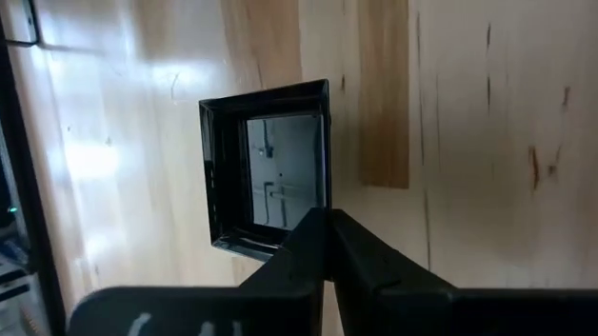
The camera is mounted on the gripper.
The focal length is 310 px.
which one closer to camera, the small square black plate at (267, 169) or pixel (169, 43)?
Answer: The small square black plate at (267, 169).
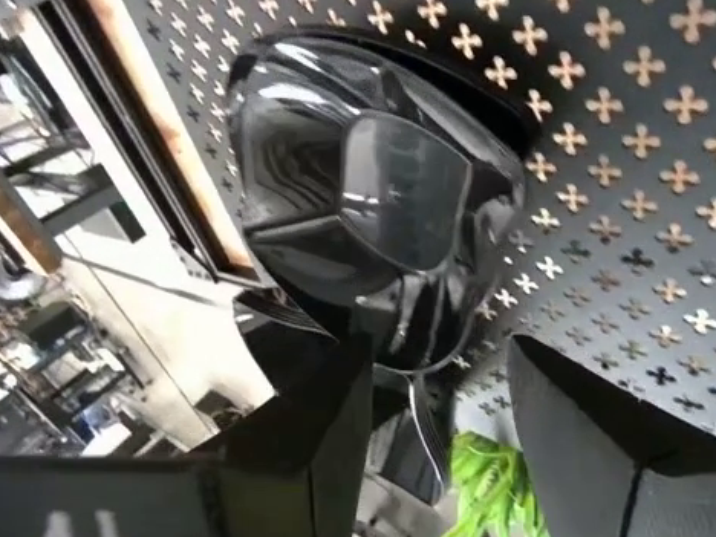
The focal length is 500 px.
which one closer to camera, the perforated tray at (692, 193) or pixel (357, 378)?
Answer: Pixel (357, 378).
